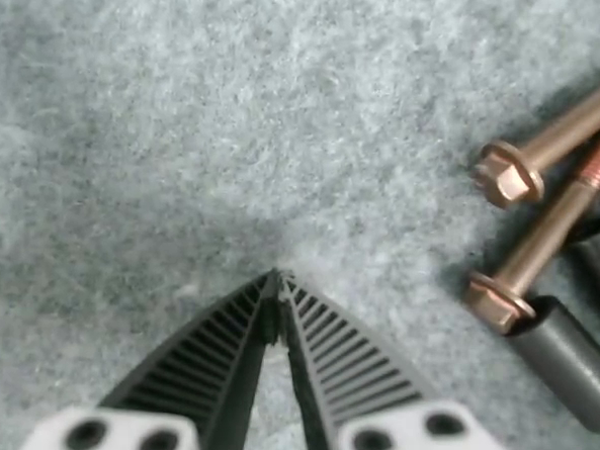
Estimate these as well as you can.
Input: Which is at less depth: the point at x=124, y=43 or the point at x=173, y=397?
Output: point at x=173, y=397
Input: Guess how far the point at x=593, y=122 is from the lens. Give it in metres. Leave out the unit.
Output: 0.13
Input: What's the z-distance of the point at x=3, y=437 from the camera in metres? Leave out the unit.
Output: 0.15
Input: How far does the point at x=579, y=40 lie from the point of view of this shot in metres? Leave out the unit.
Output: 0.14
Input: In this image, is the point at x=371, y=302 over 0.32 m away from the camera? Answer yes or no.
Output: no
